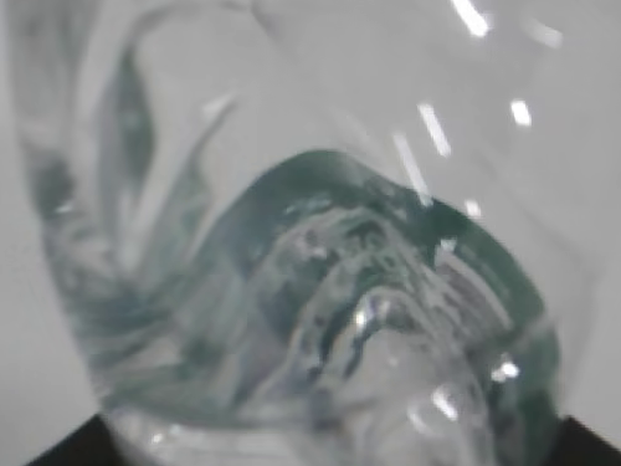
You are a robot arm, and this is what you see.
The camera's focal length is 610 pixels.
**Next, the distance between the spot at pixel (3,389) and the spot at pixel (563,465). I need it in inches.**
8.3 inches

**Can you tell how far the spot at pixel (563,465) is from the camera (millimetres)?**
74 millimetres

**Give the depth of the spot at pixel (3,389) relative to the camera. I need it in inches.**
9.0 inches

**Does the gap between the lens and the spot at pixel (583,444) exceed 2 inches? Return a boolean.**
true

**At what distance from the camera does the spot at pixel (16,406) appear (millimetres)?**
229 millimetres

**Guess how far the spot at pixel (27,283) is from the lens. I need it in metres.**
0.259 metres

